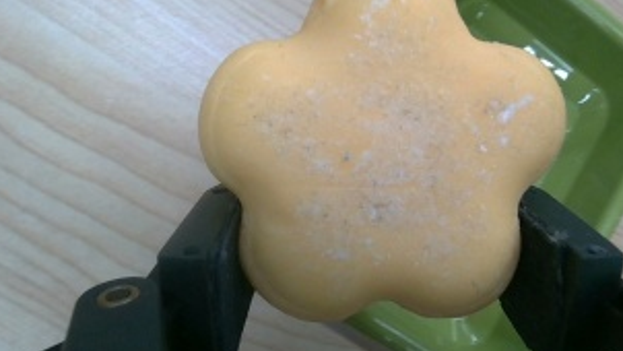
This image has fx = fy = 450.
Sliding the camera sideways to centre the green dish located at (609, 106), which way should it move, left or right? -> right
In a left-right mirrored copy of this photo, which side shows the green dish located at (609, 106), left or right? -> left
